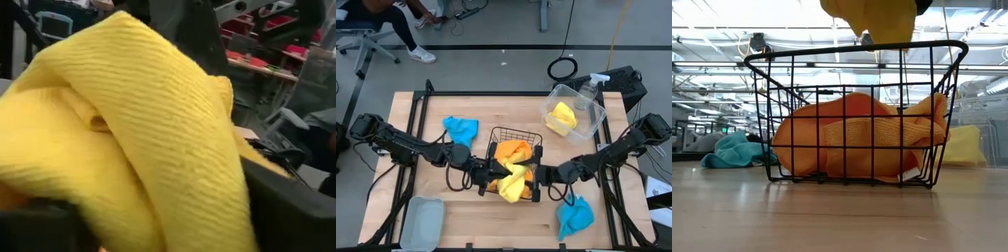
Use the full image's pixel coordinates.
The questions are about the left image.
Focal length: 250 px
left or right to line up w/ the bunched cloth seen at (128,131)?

left

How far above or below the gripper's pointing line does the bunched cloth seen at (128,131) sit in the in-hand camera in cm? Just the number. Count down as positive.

-2.8

